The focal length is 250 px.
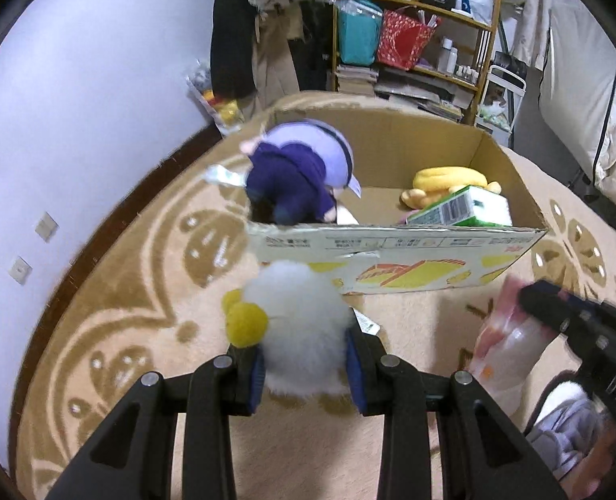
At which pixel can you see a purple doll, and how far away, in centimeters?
(297,178), 12.3 centimeters

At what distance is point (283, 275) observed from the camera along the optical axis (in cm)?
10.3

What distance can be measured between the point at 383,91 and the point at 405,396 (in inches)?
47.56

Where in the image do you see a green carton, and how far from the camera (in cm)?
[462,208], 13.6 cm

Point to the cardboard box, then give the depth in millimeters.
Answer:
(393,266), 173 millimeters

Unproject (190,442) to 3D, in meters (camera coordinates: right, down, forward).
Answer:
(-0.029, 0.047, 0.041)

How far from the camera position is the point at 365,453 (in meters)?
0.144

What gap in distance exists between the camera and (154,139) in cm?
87.1

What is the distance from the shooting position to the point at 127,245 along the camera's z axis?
268 mm

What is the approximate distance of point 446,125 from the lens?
0.209m

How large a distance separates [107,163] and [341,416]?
1094 millimetres

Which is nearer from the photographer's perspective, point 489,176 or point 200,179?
point 489,176

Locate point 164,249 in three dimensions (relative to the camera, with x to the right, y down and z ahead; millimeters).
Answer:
(-173, -1, 263)

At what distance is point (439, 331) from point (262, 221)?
18.9 cm

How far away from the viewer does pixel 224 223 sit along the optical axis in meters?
0.283

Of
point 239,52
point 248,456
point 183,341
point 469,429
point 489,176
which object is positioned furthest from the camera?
point 239,52

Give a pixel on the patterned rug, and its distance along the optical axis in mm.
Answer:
(121, 310), 217 mm

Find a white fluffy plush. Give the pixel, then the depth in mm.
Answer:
[299,331], 89 mm

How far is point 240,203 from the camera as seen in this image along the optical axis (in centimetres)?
30.2

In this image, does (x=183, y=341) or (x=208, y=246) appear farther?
(x=208, y=246)

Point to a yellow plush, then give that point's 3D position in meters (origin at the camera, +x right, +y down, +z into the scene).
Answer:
(445,182), at (0.134, -0.066, 0.207)

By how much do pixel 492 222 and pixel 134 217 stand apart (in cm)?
119.4

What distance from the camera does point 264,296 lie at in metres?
0.096
